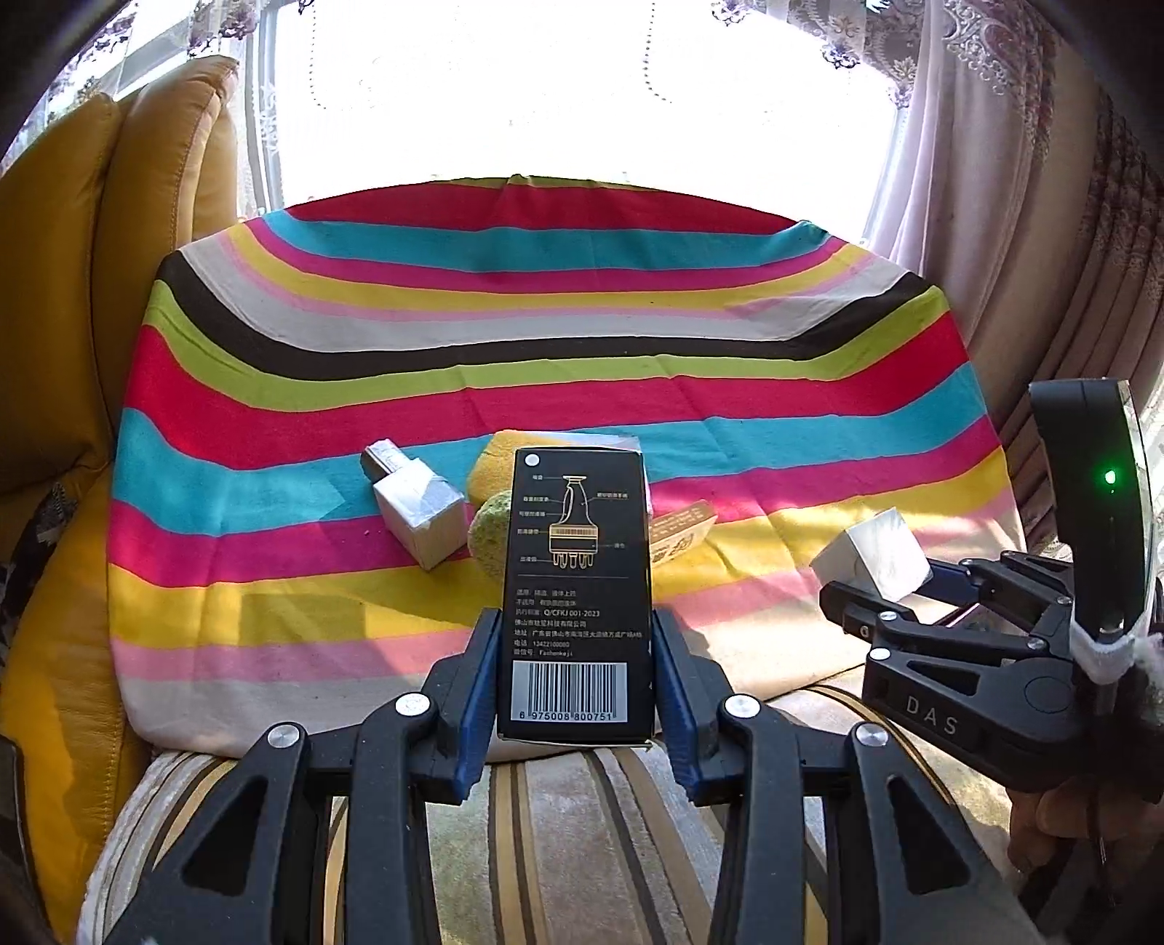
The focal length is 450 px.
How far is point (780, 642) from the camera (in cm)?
23.2
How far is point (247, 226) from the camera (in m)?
0.324
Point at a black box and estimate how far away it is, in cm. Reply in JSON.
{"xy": [575, 674], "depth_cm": 10.1}
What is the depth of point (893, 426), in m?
0.402
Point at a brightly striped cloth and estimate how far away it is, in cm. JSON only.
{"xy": [790, 379], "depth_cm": 43.7}
